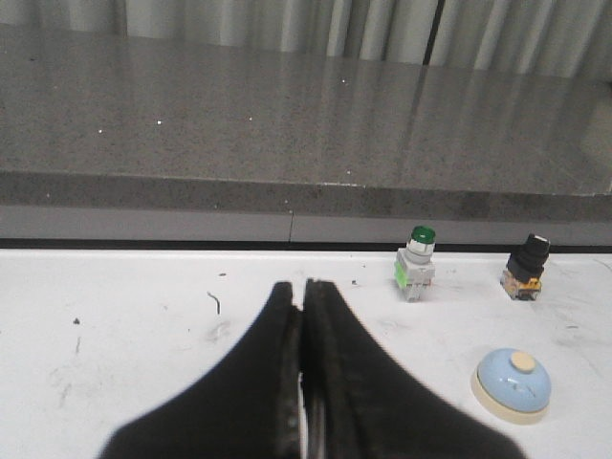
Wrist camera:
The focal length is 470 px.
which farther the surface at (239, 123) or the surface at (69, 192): the surface at (239, 123)
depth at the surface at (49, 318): 42.5 cm
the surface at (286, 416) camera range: 6.6 cm
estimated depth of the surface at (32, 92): 64.4 cm
